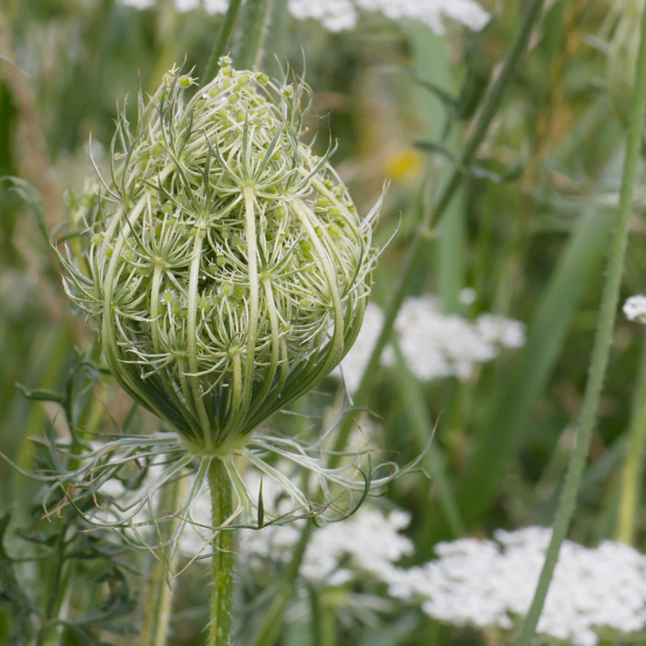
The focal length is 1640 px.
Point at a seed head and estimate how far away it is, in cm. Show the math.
Pixel: (222, 258)
Endpoints: (222, 64), (222, 453)
Apparent size = 453 - 64 = 389 px
Real size ≈ 5.5 cm
Distance = focal length * real size / apparent size = 1640 * 5.5 / 389 = 23.2 cm
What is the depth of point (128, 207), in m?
0.233
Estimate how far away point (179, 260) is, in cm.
22.9
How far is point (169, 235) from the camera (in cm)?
22.9
